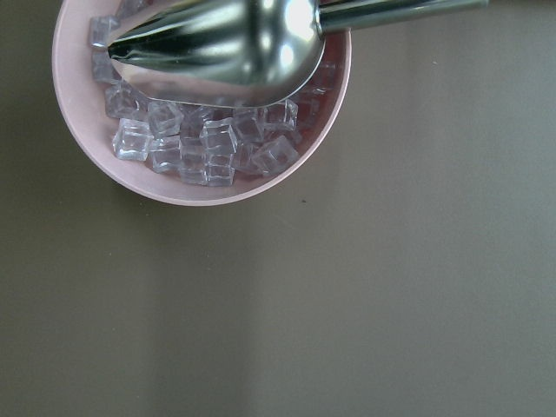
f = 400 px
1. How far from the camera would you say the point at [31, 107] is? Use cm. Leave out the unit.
37.0
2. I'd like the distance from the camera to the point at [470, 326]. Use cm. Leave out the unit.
34.4
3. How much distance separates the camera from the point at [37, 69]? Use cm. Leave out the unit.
36.9
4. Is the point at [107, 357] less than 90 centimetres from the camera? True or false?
true
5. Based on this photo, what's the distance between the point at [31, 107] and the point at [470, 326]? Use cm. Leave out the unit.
43.8
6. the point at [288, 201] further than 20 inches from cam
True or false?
false
